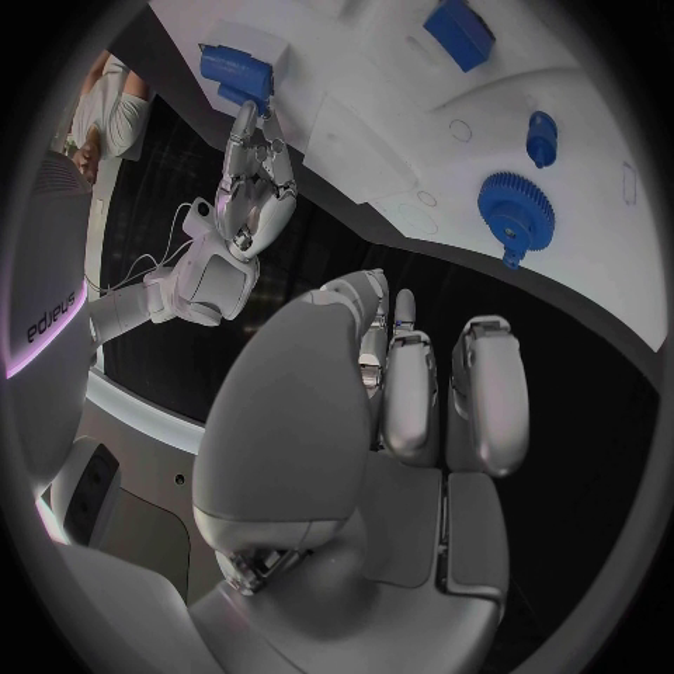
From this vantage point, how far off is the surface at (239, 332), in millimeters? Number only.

1058

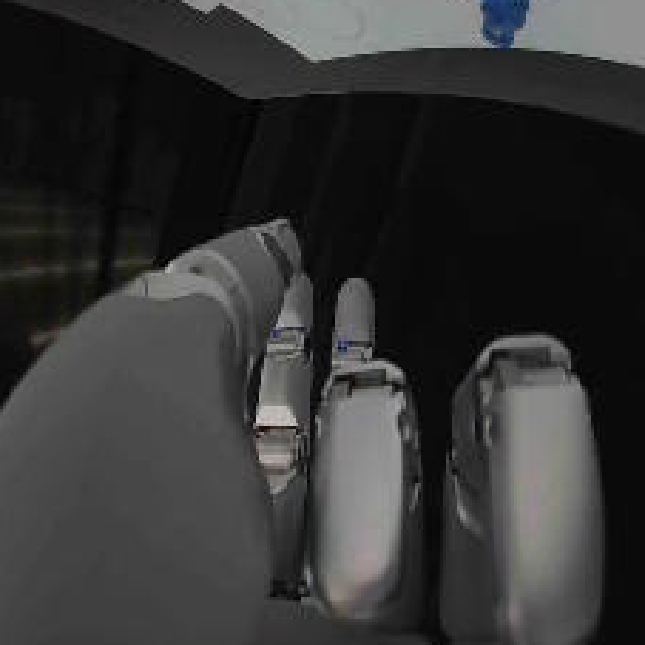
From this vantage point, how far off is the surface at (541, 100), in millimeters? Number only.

241

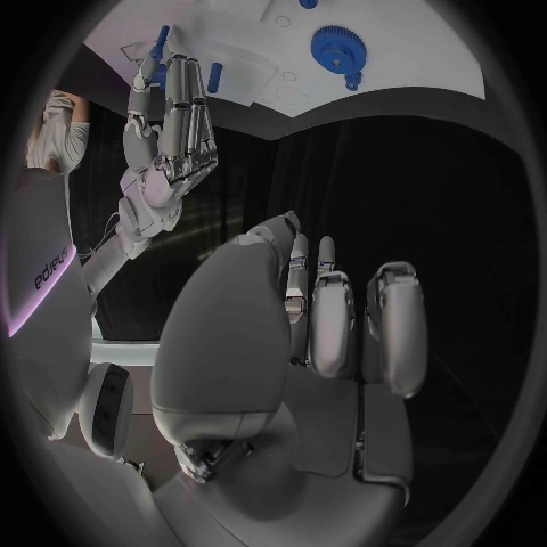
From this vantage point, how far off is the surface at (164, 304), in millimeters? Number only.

1144

